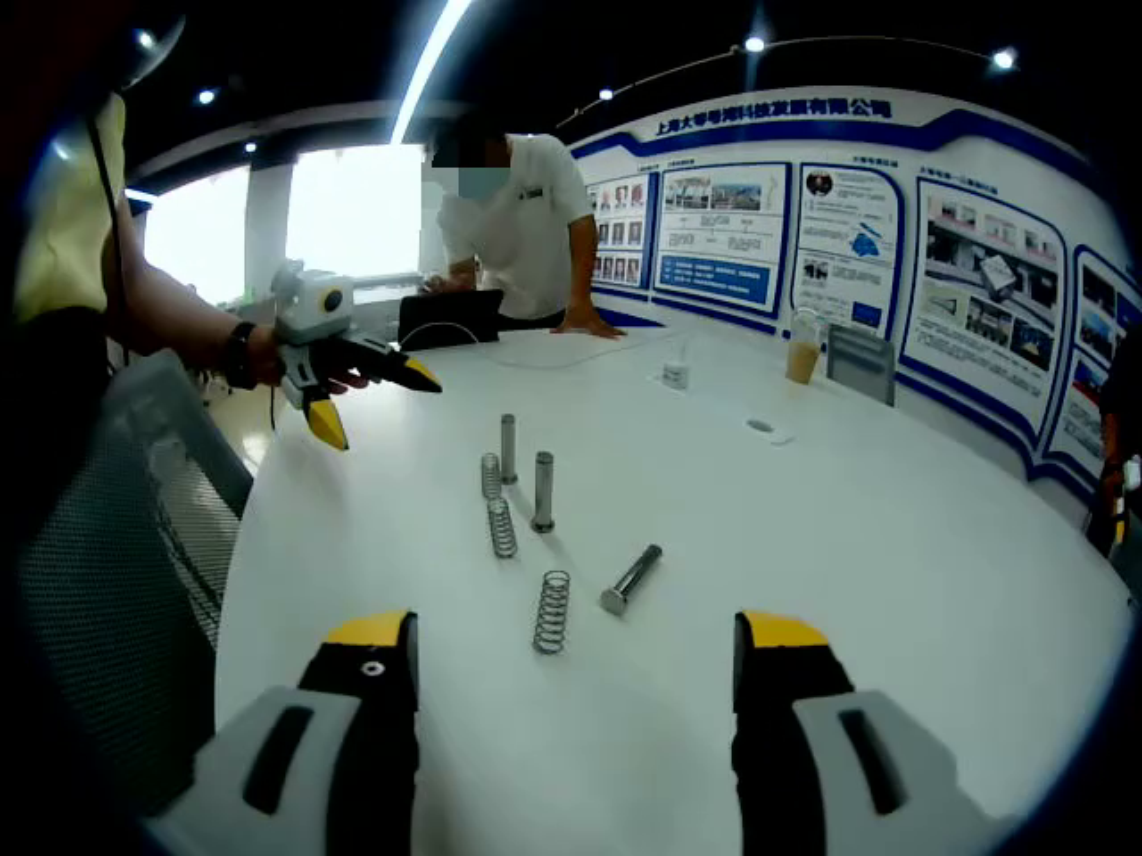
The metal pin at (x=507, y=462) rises 55 millimetres from the table.
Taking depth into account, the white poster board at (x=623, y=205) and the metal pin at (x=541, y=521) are 3486 millimetres apart.
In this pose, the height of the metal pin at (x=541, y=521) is 57 millimetres.
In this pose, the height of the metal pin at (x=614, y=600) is 16 millimetres.
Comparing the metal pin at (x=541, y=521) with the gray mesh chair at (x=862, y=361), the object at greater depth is the gray mesh chair.
